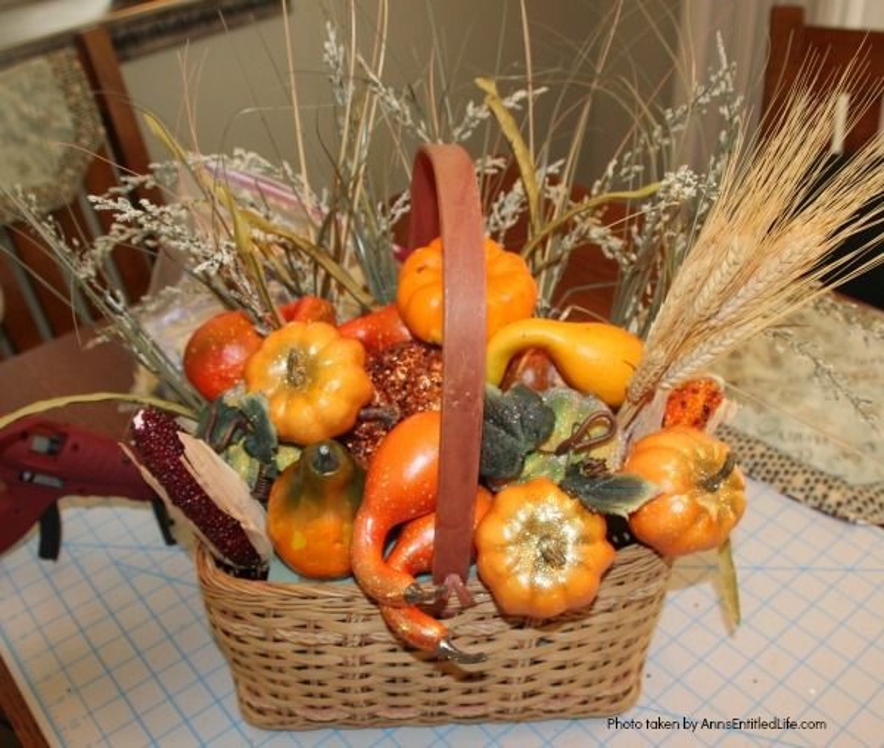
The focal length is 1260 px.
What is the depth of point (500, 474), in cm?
79.4
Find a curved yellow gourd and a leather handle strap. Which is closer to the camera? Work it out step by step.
Curved yellow gourd: at (572, 354), depth ≈ 81.6 cm
Leather handle strap: at (460, 339), depth ≈ 70.4 cm
Depths: 70.4 < 81.6
Closer to the camera: leather handle strap
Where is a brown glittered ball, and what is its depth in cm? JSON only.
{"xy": [397, 393], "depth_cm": 85.9}
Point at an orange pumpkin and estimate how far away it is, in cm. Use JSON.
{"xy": [497, 284], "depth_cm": 84.3}
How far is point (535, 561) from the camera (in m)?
0.750
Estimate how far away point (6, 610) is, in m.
0.991
